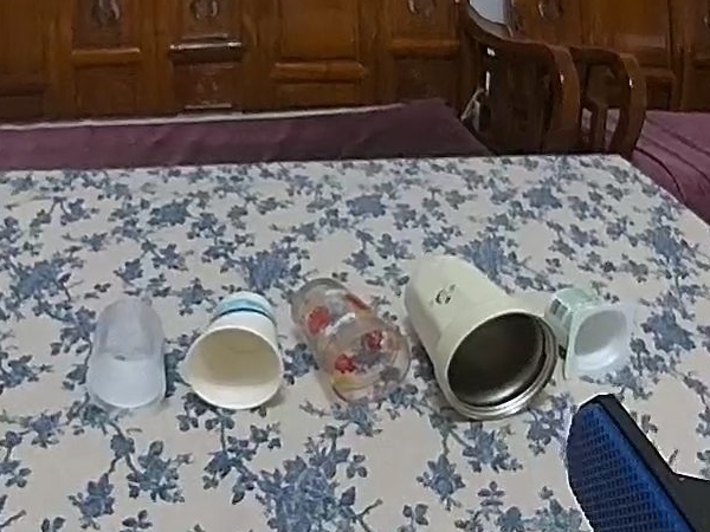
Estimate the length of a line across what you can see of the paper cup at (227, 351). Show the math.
True size ≈ 6.8 cm
Endpoints: (188, 351), (281, 351)
Apparent size = 281 − 188 = 93 px
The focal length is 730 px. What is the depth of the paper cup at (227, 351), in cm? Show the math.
Depth = focal length × true size / apparent size = 730 × 6.8 / 93 = 53.4 cm
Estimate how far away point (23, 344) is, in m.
0.605
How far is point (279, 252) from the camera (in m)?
0.769
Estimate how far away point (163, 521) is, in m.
0.430
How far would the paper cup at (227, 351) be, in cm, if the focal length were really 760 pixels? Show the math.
Depth = focal length × true size / apparent size = 760 × 6.8 / 93 = 55.6 cm
